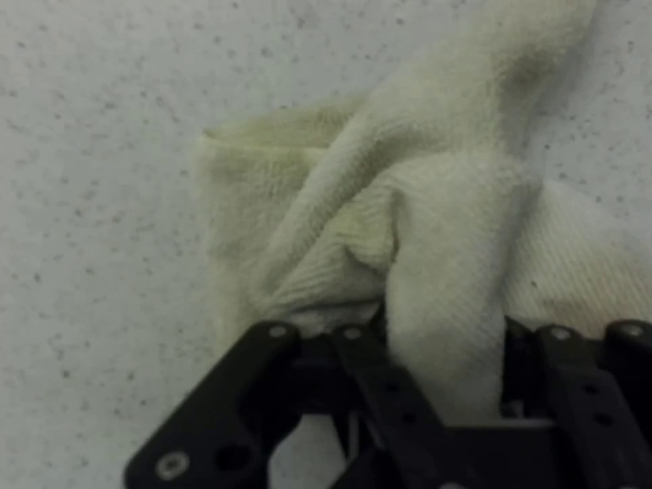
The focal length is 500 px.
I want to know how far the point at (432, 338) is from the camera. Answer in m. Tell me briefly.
Looks like 0.123 m.

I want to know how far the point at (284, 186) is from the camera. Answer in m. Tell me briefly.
Looks like 0.147 m.

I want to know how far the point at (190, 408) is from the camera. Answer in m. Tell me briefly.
Looks like 0.097 m.

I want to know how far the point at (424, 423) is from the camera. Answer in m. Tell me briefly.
Looks like 0.087 m.

